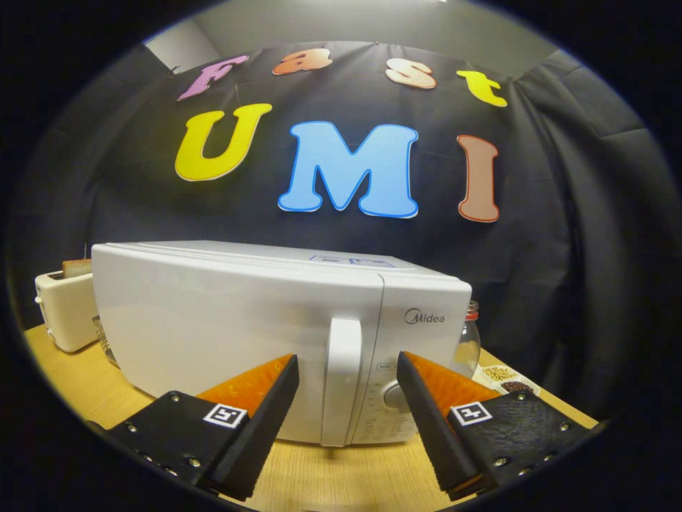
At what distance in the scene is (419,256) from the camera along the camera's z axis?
0.53 meters

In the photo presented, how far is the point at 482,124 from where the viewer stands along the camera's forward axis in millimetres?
512

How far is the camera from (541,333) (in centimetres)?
49.9

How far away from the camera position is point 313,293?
0.14 metres

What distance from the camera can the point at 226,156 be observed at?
0.53m

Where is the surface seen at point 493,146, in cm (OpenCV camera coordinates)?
(44.8, -38.2, 51.2)

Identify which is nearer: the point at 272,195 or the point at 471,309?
the point at 471,309

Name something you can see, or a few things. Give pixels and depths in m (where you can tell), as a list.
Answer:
- glass jar (467, 341)
- white microwave (229, 327): 0.148 m
- white toaster (66, 309)
- wooden table (329, 476)

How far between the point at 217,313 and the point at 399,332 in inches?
5.09

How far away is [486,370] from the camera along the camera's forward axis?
32.5cm

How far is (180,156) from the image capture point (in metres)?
0.52

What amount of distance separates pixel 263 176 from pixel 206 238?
0.23 m

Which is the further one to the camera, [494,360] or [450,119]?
[450,119]

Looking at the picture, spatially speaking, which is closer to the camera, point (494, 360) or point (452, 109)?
point (494, 360)

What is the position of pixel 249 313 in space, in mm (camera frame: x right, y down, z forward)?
(-63, 44, 146)

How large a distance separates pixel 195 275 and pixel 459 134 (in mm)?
704

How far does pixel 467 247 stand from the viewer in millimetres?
529

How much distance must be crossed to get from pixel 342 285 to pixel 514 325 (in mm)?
664
